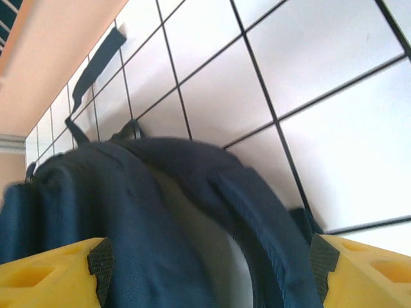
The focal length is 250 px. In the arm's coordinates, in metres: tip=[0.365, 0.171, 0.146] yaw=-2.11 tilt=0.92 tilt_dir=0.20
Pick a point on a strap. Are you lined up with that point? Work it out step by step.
Strap: at (257, 212)
Spot straight below the gripper: (327, 221)
Gap right in the image ≈ -0.032 m
Gap up in the image ≈ 0.009 m
Image right, in the arm's axes = (cos(yaw), sin(yaw)) = (cos(-2.11), sin(-2.11)) = (-0.513, -0.858)
Image up, in the arm's axes = (-sin(yaw), cos(yaw)) = (0.858, -0.513)
Move = gap right * image right + gap up * image up = -0.032 * (-0.513, -0.858) + 0.009 * (0.858, -0.513) = (0.024, 0.023) m
New position = tip + move = (0.365, 0.171) + (0.024, 0.023) = (0.389, 0.194) m
Length of the move = sqrt(0.024^2 + 0.023^2) = 0.033 m
Lined up (within 0.02 m)? 0.033 >= 0.02, so no
